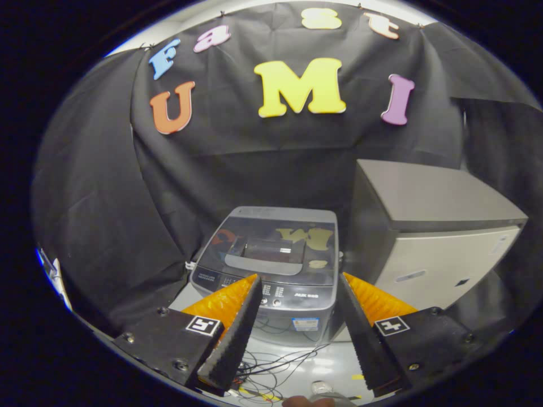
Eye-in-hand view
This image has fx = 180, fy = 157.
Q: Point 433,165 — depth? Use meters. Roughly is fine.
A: 0.43 meters.
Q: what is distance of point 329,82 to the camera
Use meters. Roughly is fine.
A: 0.37 meters.
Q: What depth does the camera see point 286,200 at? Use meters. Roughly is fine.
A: 0.64 meters.
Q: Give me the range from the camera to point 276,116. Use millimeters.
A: 484 millimeters.
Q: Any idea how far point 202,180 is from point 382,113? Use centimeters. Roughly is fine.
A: 69 centimeters.
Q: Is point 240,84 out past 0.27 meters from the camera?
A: Yes.
